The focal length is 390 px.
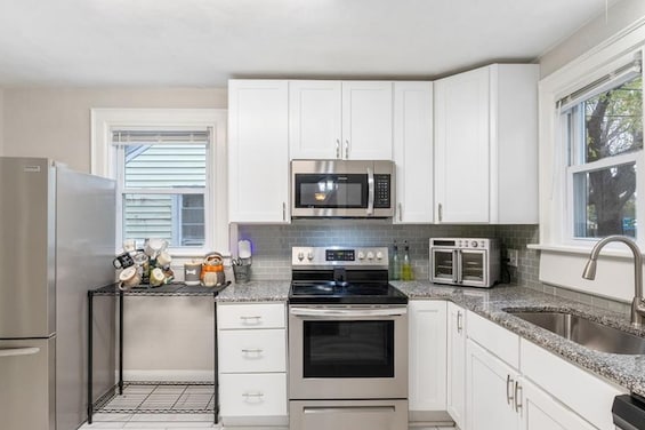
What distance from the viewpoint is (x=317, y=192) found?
2.65 metres

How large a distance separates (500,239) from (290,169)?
1.69 meters

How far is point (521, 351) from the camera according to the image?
1633 millimetres

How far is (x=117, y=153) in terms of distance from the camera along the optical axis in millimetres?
3081

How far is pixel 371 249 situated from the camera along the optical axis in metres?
2.87

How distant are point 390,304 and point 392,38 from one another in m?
1.55

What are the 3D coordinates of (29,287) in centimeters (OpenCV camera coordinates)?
(-162, 40, 205)

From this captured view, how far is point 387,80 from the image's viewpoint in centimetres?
284

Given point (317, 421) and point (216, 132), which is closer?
point (317, 421)

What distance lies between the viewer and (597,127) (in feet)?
7.24

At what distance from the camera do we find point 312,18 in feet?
6.65

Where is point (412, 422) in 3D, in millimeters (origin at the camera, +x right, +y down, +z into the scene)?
(571, 1319, 2445)

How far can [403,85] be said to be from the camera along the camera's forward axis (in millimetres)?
2766

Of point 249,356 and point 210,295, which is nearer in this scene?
point 249,356

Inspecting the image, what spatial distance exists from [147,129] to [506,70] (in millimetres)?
2633

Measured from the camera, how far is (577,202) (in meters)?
2.35

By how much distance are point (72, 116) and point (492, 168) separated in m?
3.14

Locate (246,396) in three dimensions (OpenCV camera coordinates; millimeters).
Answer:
(-471, 1113, 2323)

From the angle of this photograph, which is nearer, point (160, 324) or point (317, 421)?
point (317, 421)

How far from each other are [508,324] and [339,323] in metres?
0.93

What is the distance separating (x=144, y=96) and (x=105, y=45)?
0.76 m
